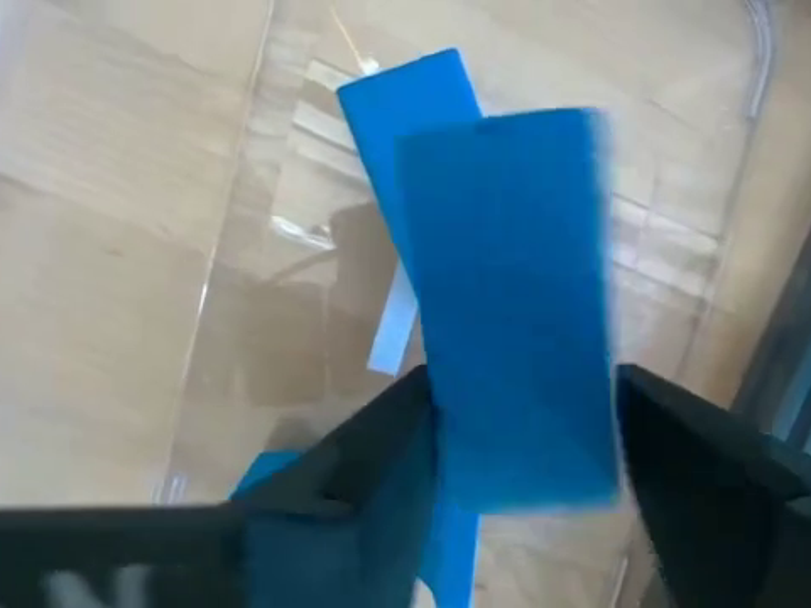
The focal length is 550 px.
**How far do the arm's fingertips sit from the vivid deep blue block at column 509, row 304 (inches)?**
about 1.1 inches

